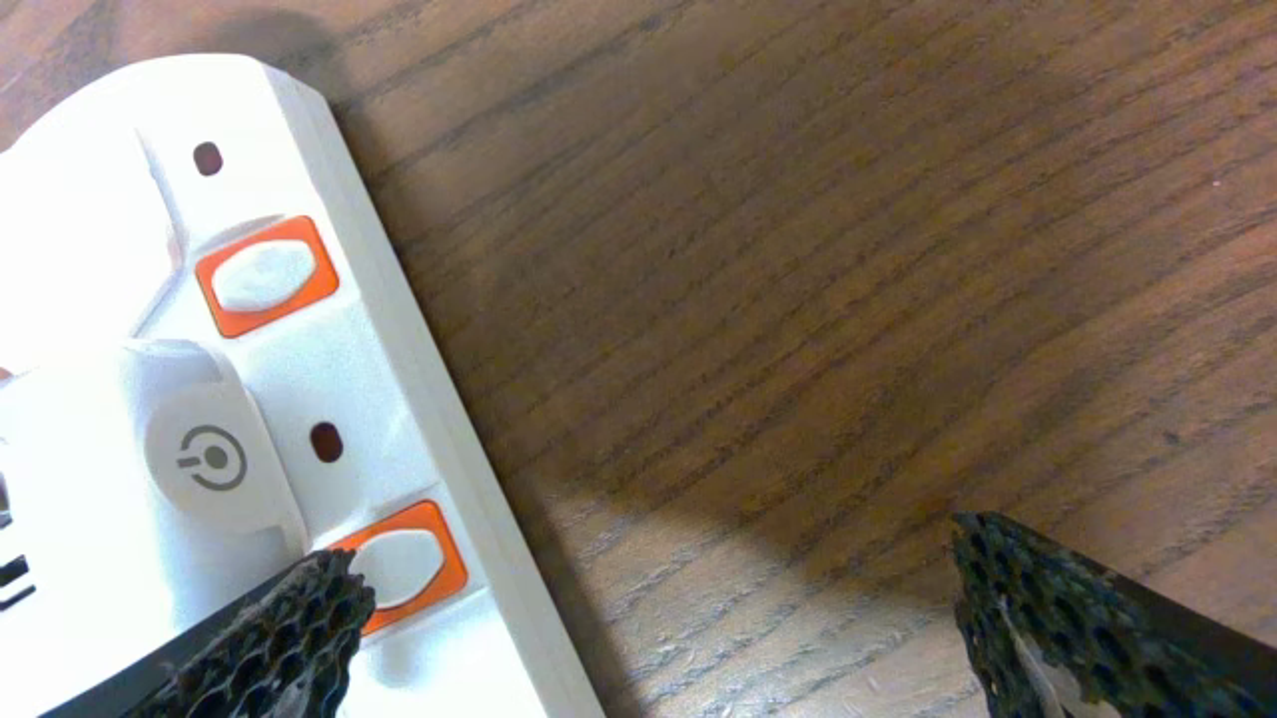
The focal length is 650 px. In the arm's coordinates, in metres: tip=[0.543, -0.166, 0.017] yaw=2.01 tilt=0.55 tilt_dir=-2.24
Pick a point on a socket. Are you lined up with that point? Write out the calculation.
Socket: at (220, 431)
Going straight down, the gripper lands at: (663, 557)
Offset right in the picture ≈ -0.052 m
Offset up in the picture ≈ 0.023 m
Picture right, in the arm's axes = (cos(yaw), sin(yaw)) = (cos(2.01), sin(2.01)) = (-0.425, 0.905)
Picture up, in the arm's axes = (-sin(yaw), cos(yaw)) = (-0.905, -0.425)
Move = offset right × picture right + offset up × picture up = -0.052 × (-0.425, 0.905) + 0.023 × (-0.905, -0.425) = (0.001, -0.057) m
New position = tip + move = (0.543, -0.166) + (0.001, -0.057) = (0.544, -0.223) m
Distance to move = √(0.001² + (-0.057)²) = 0.057 m
Lined up (within 0.02 m)? 0.057 ≥ 0.02, so no
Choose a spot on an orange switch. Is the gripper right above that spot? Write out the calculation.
Orange switch: at (400, 559)
Going straight down, the gripper lands at: (663, 557)
Offset right in the picture ≈ -0.039 m
Offset up in the picture ≈ 0.003 m
Picture right, in the arm's axes = (cos(yaw), sin(yaw)) = (cos(2.01), sin(2.01)) = (-0.425, 0.905)
Picture up, in the arm's axes = (-sin(yaw), cos(yaw)) = (-0.905, -0.425)
Move = offset right × picture right + offset up × picture up = -0.039 × (-0.425, 0.905) + 0.003 × (-0.905, -0.425) = (0.014, -0.037) m
New position = tip + move = (0.543, -0.166) + (0.014, -0.037) = (0.557, -0.203) m
Distance to move = √(0.014² + (-0.037)²) = 0.040 m
Lined up (within 0.02 m)? 0.040 ≥ 0.02, so no
